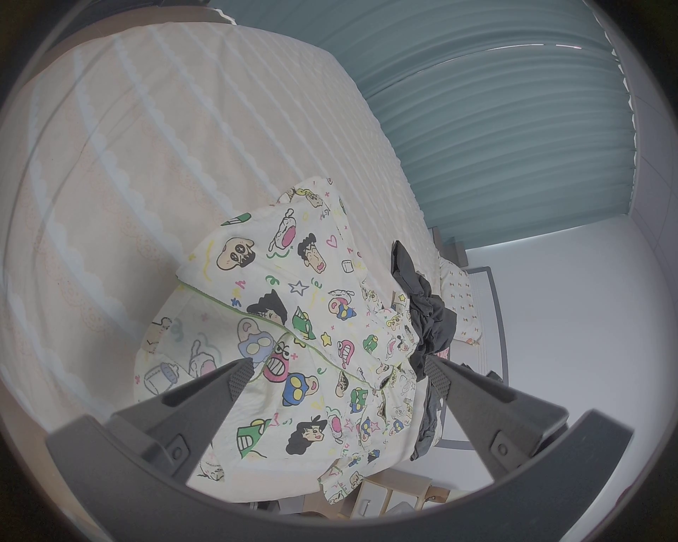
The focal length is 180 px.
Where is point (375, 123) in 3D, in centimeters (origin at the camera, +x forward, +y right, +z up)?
(83.8, 21.1, 82.1)

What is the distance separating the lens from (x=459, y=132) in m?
0.939

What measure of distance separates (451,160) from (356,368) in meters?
1.538

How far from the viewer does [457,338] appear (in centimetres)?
112.7

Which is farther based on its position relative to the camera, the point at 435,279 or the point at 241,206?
the point at 435,279

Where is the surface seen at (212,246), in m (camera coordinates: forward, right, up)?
(0.152, -0.119, 0.023)

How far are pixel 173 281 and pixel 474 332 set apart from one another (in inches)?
62.08

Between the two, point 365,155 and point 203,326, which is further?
point 365,155

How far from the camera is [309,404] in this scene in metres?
0.201

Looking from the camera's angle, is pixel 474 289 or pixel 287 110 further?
pixel 474 289

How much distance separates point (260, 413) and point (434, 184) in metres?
1.697

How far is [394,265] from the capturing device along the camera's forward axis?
0.536 metres

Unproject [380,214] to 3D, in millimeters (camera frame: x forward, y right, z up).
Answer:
(543, 129, 174)

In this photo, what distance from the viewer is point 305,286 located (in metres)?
0.251

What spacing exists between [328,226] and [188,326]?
24.3cm

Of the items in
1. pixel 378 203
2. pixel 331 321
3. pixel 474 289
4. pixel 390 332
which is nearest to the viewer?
pixel 331 321

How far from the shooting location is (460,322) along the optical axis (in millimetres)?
1111

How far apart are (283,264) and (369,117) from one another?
3.185 ft

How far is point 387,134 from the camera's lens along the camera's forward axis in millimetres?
1121

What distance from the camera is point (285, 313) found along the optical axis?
0.705 feet

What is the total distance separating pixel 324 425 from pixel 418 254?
81.4 centimetres

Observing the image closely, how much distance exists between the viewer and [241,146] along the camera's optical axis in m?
0.205

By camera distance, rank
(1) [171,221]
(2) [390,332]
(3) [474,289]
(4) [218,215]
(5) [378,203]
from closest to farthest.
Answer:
(1) [171,221], (4) [218,215], (2) [390,332], (5) [378,203], (3) [474,289]
